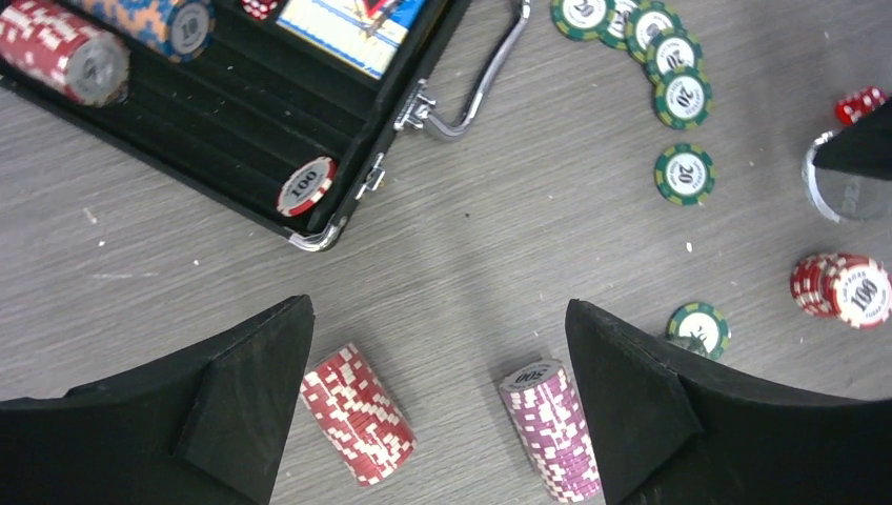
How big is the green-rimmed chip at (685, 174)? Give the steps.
Real size: about 4.0 cm
Endpoints: (685, 143), (685, 205)
Size in the image = 205 - 143 = 62 px
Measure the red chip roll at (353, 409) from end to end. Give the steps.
Real size: about 6.8 cm
Endpoints: (322, 363), (394, 470)
Size in the image = sqrt((394 - 322)^2 + (470 - 363)^2) = 129 px
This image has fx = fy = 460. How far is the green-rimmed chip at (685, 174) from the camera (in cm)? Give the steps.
Distance from the camera = focal length * real size / size in the image = 460 * 4.0 / 62 = 29.7 cm
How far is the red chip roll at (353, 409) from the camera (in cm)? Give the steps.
Distance from the camera = focal length * real size / size in the image = 460 * 6.8 / 129 = 24.2 cm
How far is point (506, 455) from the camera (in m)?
0.279
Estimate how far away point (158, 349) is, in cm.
26.7
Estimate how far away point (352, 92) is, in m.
0.264
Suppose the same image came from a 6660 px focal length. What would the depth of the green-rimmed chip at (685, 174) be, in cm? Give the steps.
Distance from the camera = focal length * real size / size in the image = 6660 * 4.0 / 62 = 429.7 cm
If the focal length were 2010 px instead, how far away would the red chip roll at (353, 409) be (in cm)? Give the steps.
Distance from the camera = focal length * real size / size in the image = 2010 * 6.8 / 129 = 106.0 cm
